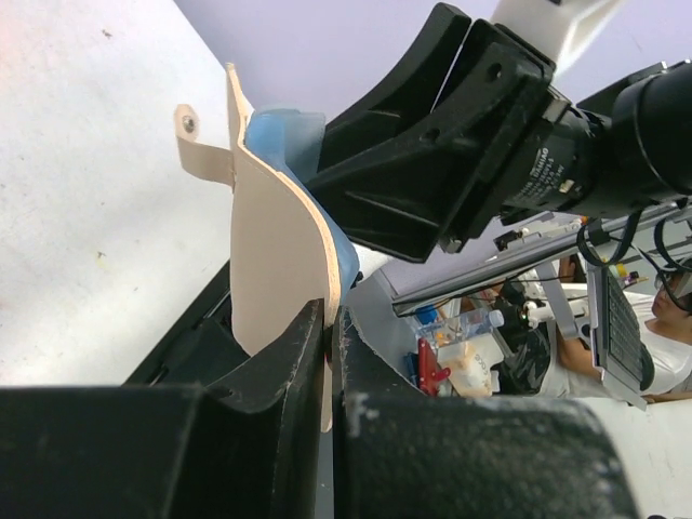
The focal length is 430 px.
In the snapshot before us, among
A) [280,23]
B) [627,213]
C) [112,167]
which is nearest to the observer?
[627,213]

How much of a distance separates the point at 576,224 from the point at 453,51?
0.662 m

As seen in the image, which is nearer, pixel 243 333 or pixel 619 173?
pixel 243 333

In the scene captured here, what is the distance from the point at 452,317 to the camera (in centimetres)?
91.0

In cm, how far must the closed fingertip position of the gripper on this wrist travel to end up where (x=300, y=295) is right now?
1.4

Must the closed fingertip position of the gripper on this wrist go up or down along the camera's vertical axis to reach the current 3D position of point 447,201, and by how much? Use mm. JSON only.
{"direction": "up", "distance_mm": 46}

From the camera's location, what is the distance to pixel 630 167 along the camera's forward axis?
0.199 m

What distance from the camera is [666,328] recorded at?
5.096 ft

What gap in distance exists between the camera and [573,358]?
1642 mm

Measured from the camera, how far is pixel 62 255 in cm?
40.8

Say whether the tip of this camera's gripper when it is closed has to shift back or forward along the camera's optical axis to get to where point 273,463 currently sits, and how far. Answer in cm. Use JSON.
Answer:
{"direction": "back", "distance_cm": 9.4}

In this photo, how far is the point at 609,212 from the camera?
0.765ft

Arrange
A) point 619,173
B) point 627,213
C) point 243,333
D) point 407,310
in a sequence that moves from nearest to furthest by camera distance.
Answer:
point 243,333 < point 619,173 < point 627,213 < point 407,310

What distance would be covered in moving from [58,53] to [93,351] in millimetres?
346

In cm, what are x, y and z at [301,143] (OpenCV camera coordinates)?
(-2.0, -5.6, 19.8)

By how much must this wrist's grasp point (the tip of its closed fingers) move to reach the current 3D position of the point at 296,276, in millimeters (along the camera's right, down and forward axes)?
(-12, -13, 7)

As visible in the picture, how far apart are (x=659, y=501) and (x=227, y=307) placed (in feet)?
7.495

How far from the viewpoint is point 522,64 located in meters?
0.157

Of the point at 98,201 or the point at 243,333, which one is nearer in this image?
the point at 243,333

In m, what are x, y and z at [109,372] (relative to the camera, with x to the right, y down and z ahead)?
(-0.226, 0.104, 0.406)

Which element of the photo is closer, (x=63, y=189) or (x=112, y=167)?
(x=63, y=189)

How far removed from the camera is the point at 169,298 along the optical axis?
485 mm

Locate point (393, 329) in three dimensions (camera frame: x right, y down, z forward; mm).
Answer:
(100, 131, 861)

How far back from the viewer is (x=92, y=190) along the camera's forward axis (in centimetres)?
45.6

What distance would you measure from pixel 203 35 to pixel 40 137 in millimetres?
410

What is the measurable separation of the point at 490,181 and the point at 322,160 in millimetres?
82

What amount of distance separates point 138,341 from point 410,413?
467 mm
